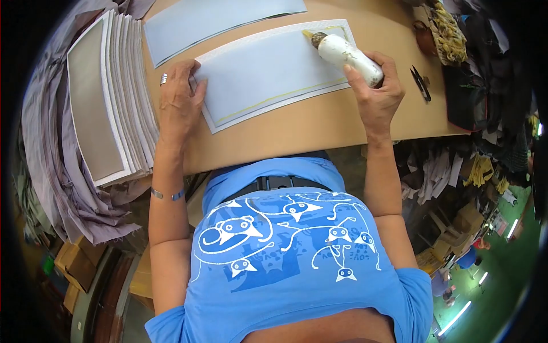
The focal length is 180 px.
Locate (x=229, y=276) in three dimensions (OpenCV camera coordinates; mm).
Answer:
(-49, 93, 145)

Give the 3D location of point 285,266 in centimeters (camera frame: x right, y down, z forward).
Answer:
(0.5, 8.3, 15.3)

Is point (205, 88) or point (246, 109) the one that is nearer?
point (205, 88)

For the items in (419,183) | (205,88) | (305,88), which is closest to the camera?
(205,88)

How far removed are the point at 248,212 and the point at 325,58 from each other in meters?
0.228

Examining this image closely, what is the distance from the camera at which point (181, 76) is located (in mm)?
158

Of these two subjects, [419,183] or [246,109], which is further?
[419,183]

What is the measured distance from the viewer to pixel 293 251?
0.160 m

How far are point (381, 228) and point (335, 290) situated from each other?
148 millimetres

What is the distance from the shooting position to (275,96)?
0.252 metres

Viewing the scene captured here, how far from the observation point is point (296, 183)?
0.848 feet

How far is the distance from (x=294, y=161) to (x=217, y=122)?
0.142 meters

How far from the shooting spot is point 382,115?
0.181 m

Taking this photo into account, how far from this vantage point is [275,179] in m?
0.257

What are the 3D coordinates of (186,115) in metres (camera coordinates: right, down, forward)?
(-0.118, -0.081, 0.187)

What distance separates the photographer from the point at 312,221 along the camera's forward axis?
178 mm

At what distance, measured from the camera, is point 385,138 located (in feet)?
0.675

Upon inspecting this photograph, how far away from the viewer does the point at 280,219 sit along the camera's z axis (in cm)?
17.8

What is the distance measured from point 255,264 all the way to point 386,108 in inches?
8.96

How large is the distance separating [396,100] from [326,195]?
15.0cm

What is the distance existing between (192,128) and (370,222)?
0.855ft

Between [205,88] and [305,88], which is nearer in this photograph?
[205,88]

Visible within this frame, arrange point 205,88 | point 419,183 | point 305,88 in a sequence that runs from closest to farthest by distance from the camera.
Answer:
point 205,88
point 305,88
point 419,183
